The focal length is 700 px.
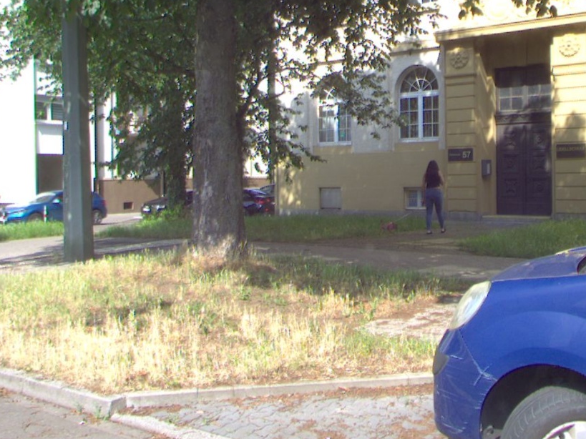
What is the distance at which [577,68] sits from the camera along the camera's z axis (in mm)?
18075

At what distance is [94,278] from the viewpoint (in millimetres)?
9277

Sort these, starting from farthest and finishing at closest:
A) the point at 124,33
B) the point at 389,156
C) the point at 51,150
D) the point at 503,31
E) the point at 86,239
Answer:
the point at 51,150 → the point at 389,156 → the point at 503,31 → the point at 124,33 → the point at 86,239

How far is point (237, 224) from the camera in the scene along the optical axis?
1003cm

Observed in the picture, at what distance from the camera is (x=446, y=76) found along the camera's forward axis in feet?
67.0

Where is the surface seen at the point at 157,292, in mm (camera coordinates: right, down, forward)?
(-1602, 830, 8572)

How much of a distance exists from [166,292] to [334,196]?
15.7m

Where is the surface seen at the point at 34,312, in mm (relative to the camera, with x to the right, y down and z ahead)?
(-2607, 892, 7414)

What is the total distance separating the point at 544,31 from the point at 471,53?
83.1 inches

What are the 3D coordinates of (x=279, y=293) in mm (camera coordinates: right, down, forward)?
(-142, 806, 8097)

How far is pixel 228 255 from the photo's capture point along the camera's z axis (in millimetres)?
9833

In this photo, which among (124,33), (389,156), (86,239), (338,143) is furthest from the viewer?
(338,143)

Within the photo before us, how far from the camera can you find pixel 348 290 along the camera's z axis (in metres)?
8.08

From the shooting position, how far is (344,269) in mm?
9562

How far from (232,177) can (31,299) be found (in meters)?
3.20

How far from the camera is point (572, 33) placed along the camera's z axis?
59.3ft

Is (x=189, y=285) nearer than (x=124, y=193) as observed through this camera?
Yes

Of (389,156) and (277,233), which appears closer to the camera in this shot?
(277,233)

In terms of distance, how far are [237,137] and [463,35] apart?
12023mm

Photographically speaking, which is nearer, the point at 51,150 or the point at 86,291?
the point at 86,291

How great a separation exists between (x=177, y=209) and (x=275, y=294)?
1938 cm

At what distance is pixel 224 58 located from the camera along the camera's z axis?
9875mm

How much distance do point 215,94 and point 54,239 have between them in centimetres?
986
